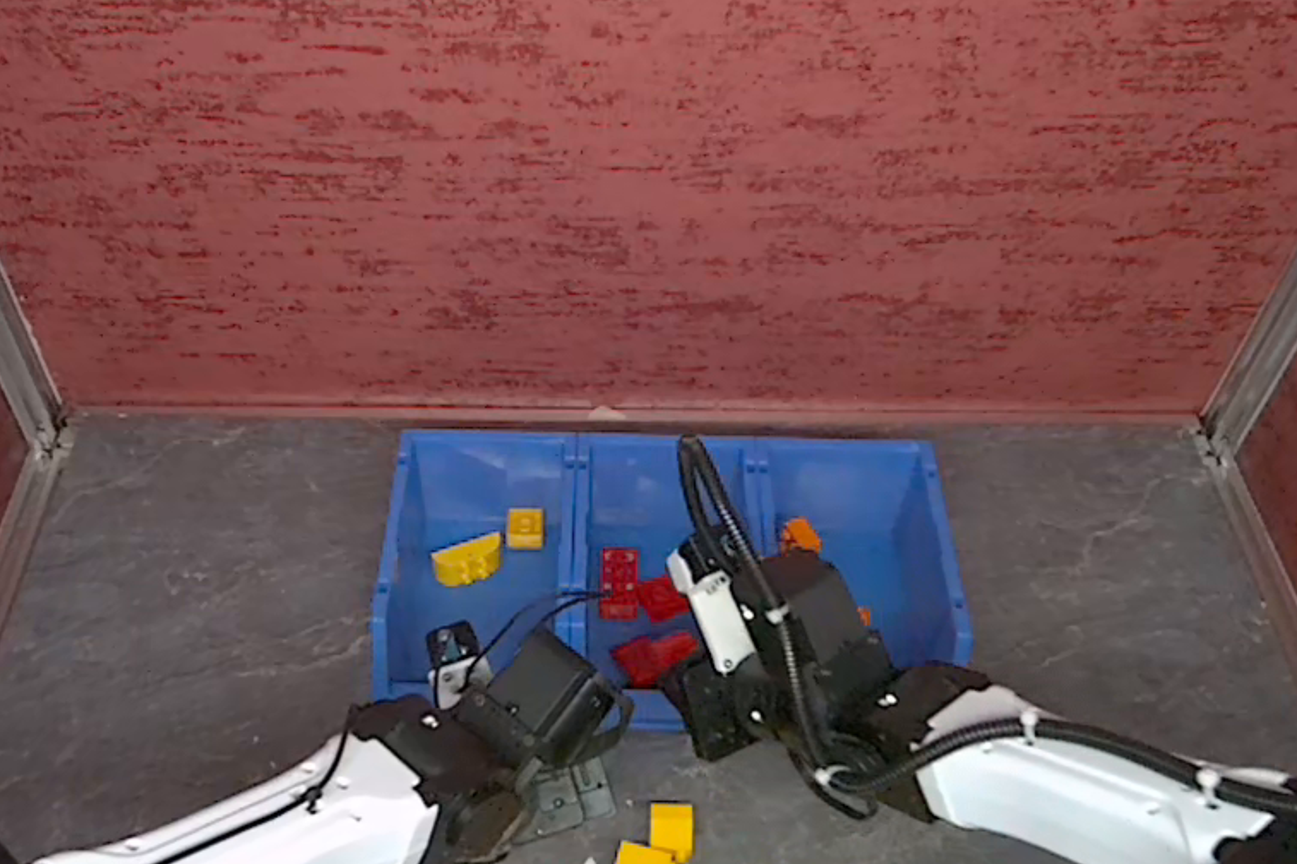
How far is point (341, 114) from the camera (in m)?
1.009
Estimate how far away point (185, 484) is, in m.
1.197
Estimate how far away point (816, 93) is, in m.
0.984
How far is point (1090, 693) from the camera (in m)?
1.050
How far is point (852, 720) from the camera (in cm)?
67.7
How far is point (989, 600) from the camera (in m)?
1.103
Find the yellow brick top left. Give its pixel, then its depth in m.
(454, 566), 1.095 m
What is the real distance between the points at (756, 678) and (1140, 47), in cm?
59.2
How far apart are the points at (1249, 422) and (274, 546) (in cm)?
96.1
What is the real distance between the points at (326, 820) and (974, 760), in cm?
31.4
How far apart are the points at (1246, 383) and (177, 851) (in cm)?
111.3
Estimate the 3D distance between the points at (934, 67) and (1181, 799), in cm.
65.2
